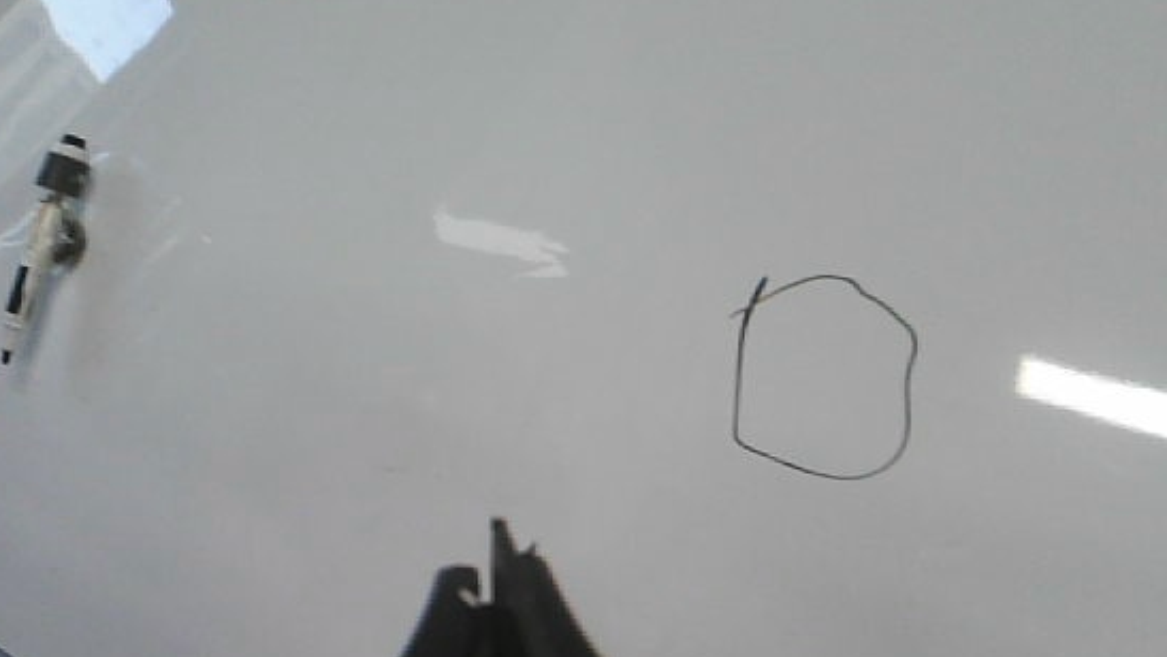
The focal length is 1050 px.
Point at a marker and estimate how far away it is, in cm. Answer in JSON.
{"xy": [65, 171], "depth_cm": 61.0}
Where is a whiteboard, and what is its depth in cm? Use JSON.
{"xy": [457, 146], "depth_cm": 49.7}
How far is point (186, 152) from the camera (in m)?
0.587
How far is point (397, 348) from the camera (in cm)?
50.6
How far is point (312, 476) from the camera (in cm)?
52.6
